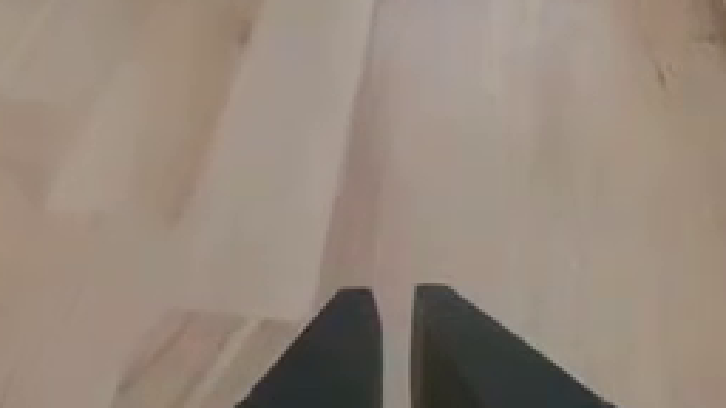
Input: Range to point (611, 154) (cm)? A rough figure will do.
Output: I'd estimate 30 cm.
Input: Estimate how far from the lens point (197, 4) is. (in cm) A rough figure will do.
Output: 37 cm, roughly.
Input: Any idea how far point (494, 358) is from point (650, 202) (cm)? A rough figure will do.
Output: That's roughly 21 cm.
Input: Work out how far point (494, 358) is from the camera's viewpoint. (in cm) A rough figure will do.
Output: Its depth is about 9 cm.
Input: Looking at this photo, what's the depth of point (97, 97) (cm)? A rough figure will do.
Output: 33 cm.
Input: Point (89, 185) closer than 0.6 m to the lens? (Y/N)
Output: Y
